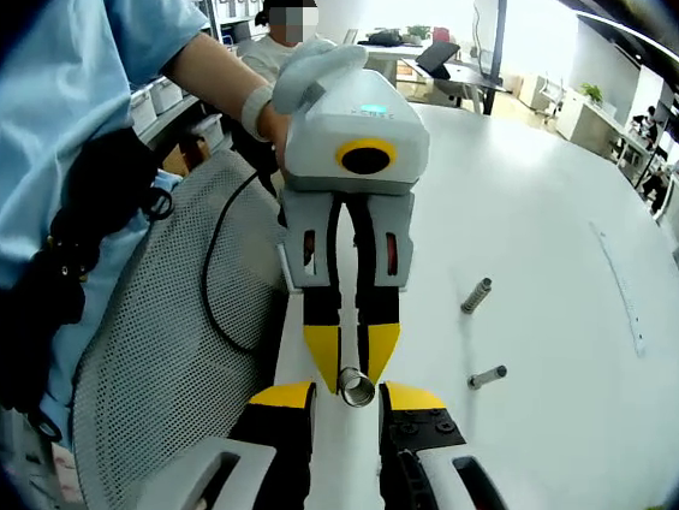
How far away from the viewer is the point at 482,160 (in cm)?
44.5

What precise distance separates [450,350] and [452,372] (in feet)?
0.08

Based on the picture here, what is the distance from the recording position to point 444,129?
1.736 feet

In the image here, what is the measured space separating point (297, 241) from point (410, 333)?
17.0cm

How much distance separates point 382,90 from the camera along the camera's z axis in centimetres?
9.7

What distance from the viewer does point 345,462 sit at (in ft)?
0.58

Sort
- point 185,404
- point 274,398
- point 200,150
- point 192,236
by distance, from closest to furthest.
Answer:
point 274,398 → point 185,404 → point 192,236 → point 200,150

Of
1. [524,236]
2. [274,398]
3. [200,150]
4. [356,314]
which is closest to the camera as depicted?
[274,398]

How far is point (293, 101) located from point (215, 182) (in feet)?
0.58

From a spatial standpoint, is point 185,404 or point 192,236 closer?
point 185,404

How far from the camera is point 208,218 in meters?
0.24

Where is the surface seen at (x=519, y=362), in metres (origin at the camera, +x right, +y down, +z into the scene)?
(0.204, 0.120, 0.216)

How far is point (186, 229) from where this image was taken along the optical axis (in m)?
0.22

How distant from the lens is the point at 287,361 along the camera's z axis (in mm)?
240

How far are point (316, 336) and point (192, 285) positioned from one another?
0.490ft

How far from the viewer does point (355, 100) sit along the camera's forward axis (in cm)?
9.3

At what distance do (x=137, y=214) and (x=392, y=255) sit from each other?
0.21m

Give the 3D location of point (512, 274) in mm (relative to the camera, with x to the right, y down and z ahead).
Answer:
(232, 25, 284)

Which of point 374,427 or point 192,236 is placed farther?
point 192,236

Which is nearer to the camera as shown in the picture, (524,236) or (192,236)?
(192,236)

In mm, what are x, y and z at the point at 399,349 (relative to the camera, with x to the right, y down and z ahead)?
(62, 96, 243)

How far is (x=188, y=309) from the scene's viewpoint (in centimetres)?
20.5

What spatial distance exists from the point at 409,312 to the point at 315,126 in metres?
0.22
